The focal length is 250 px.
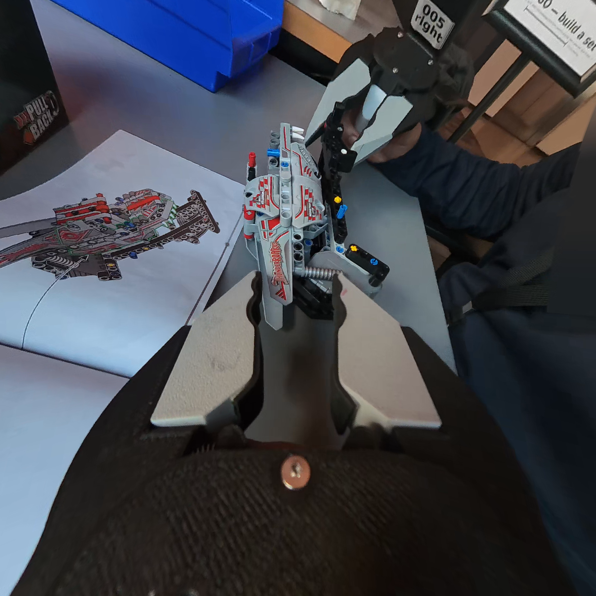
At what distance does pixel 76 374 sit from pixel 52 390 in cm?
1.1

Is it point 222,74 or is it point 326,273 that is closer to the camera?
point 326,273

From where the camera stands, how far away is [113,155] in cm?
20.2

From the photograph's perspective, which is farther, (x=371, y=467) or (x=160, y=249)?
(x=160, y=249)

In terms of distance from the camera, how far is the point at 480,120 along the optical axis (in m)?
4.379

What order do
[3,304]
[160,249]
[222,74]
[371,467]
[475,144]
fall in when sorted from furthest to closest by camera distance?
[475,144], [222,74], [160,249], [3,304], [371,467]

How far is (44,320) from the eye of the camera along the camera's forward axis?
4.78 inches

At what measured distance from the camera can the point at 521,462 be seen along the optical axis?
0.662ft

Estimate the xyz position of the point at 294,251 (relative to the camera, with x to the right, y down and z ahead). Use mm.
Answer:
(-2, -28, 154)

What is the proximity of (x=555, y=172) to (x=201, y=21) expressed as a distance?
1.467ft

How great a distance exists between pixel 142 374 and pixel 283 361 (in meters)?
0.106

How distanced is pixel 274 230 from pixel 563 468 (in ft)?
0.893

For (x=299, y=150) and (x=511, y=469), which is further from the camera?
(x=299, y=150)

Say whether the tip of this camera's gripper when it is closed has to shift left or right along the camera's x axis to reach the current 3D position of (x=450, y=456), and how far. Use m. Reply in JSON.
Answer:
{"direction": "right", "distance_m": 0.035}

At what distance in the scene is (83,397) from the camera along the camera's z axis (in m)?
0.112

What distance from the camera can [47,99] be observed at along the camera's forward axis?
0.176m

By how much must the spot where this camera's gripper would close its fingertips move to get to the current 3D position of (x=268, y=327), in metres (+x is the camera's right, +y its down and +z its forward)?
(-0.021, 0.037, 0.028)

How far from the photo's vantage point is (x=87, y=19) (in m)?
0.276

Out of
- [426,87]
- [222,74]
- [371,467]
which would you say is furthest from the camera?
[222,74]

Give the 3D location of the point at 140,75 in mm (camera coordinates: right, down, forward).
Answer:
(-168, -237, 266)

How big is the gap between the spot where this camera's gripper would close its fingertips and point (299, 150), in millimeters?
100

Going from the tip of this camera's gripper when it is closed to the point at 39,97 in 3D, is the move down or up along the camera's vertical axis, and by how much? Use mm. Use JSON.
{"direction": "up", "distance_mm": 120}

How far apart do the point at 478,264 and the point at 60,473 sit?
0.436 m

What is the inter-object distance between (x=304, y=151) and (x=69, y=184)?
16.7cm

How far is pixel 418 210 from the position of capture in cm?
36.3

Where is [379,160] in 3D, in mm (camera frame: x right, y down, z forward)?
(110, -184, 336)

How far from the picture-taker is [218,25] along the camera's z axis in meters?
0.250
